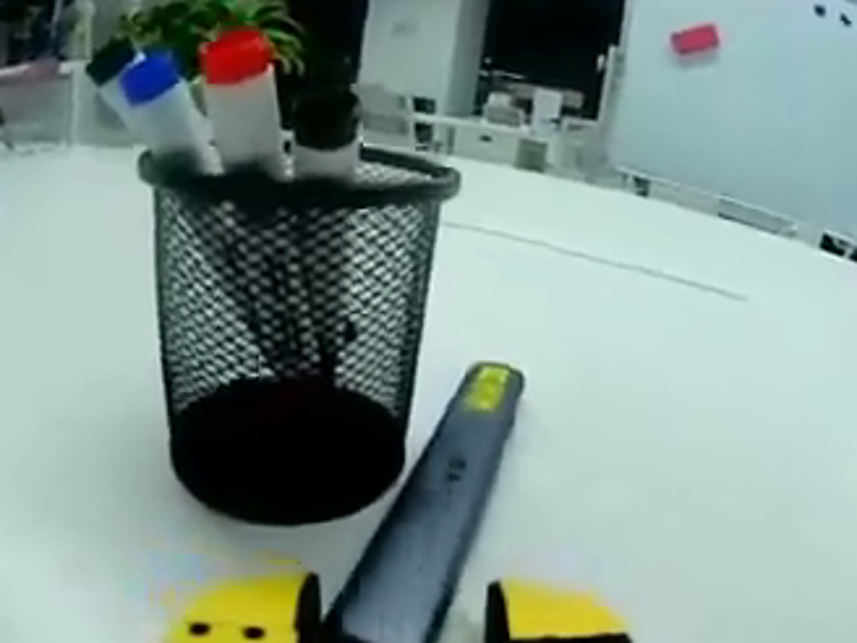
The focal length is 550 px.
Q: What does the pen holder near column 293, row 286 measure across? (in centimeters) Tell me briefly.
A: The pen holder near column 293, row 286: about 6.9 cm.
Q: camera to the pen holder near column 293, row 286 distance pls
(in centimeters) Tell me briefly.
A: Its depth is about 12.0 cm.
